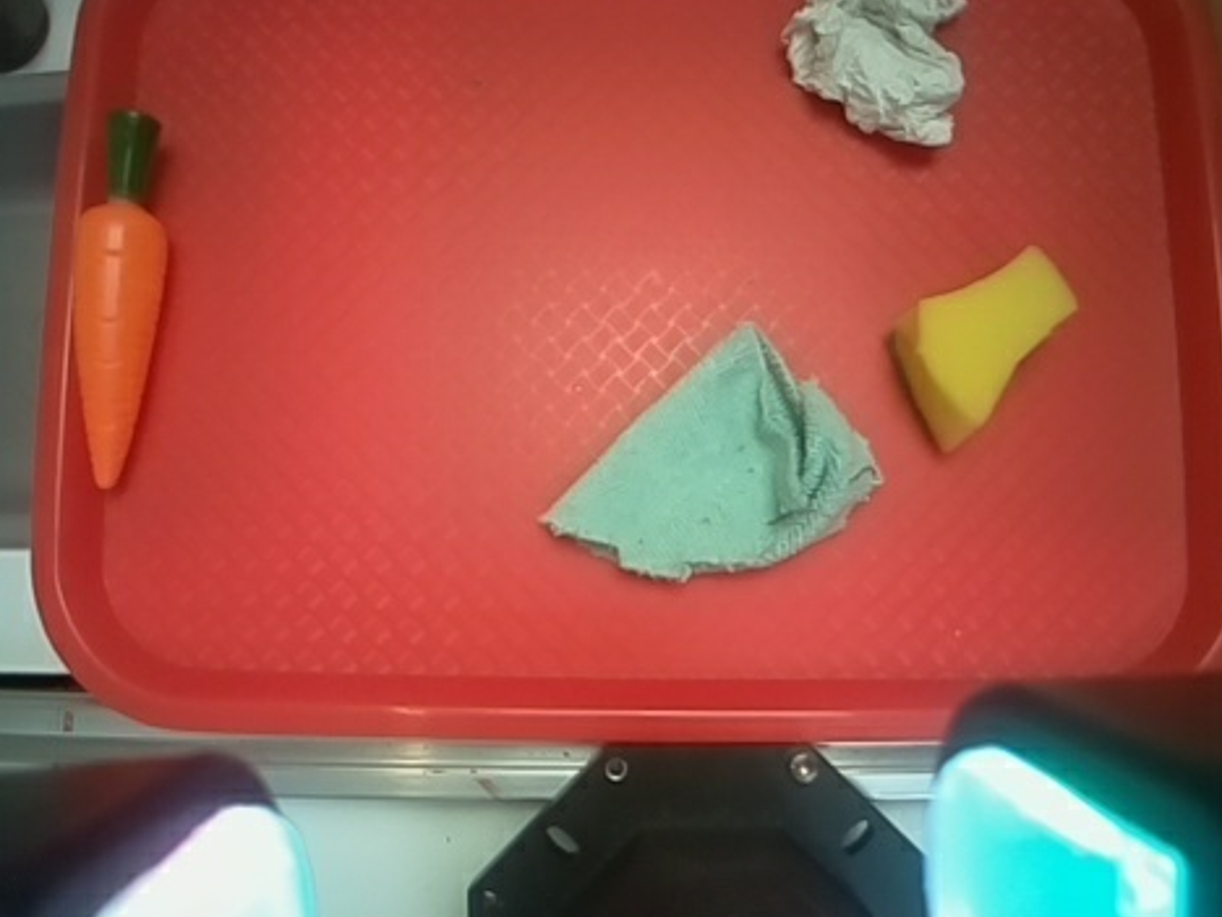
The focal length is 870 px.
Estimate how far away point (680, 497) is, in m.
0.28
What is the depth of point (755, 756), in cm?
26.7
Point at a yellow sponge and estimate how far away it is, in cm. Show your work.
Pixel: (980, 348)
Opposite edges: (910, 395), (1065, 279)
Size in pixels = sqrt((1065 - 910)^2 + (395 - 279)^2) = 194 px
Physical size ≈ 6.1 cm
Depth = focal length * physical size / size in pixels = 870 * 6.1 / 194 = 27.4 cm
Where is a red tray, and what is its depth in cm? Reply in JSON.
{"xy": [622, 693], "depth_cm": 28.1}
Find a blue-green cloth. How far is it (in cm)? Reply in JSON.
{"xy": [724, 466], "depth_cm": 28.4}
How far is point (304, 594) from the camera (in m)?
0.29
